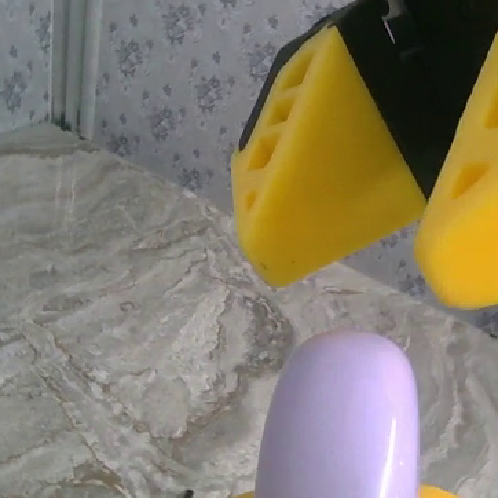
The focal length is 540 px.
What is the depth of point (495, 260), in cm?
8.2
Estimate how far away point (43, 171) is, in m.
0.611
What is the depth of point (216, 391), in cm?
45.6
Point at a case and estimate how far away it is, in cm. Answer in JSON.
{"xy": [340, 458], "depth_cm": 6.0}
